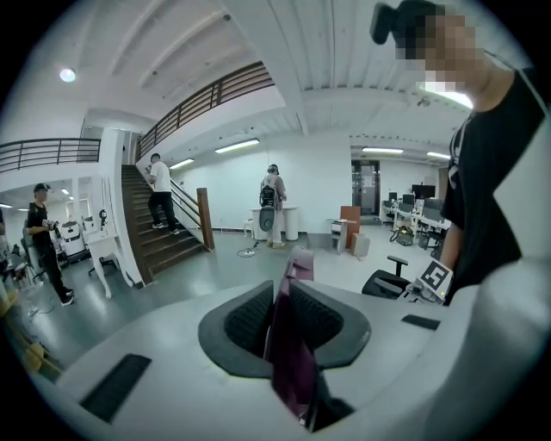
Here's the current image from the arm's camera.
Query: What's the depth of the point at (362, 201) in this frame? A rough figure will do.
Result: Approx. 4.68 metres
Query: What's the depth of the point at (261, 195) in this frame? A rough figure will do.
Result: Approx. 2.26 metres
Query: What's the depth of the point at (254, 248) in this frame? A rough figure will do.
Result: Approx. 2.57 metres
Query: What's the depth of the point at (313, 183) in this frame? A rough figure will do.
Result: Approx. 2.89 metres
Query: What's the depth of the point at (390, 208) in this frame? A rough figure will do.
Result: Approx. 3.72 metres
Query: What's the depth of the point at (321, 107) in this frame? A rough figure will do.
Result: Approx. 1.81 metres
